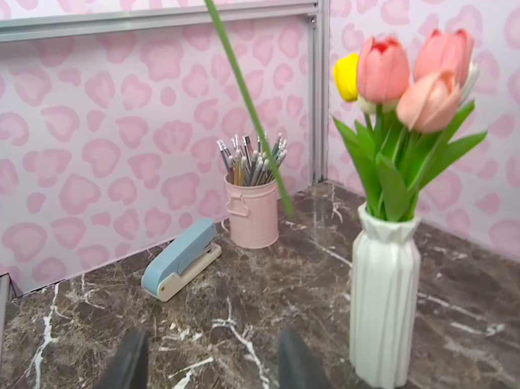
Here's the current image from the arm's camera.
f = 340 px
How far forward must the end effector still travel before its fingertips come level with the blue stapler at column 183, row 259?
34.1 centimetres
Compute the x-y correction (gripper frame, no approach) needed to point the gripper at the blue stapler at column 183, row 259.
Left 4.5 centimetres, then down 28.6 centimetres
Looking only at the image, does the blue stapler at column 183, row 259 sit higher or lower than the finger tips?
Higher
